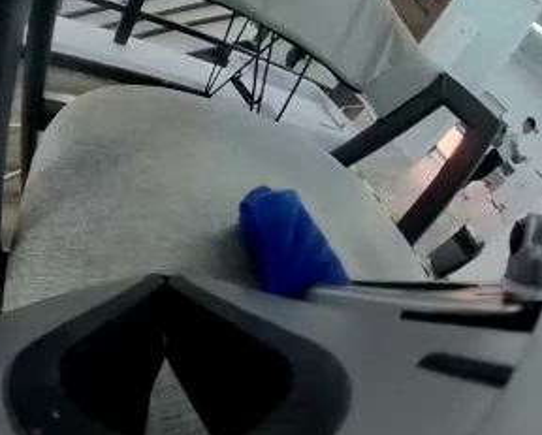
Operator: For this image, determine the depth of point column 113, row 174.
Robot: 15.4 centimetres
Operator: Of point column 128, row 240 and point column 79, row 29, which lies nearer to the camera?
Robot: Point column 128, row 240
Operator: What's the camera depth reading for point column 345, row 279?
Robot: 17.6 centimetres
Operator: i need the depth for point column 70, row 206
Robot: 12.4 centimetres
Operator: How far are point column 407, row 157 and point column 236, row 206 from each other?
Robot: 341.8 centimetres
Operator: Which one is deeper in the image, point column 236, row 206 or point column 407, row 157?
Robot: Point column 407, row 157
